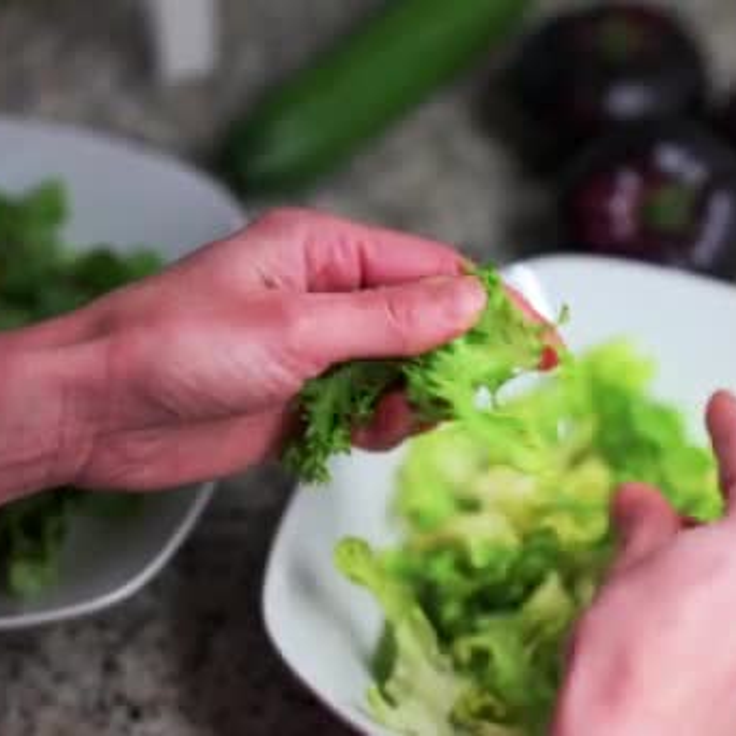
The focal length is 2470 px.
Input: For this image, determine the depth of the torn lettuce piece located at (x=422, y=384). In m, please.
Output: 0.749
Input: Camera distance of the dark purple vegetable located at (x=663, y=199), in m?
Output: 0.968
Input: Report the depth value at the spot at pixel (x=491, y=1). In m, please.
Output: 1.065
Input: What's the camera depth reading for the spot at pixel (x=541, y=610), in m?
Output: 0.802
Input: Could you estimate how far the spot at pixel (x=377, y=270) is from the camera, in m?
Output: 0.789
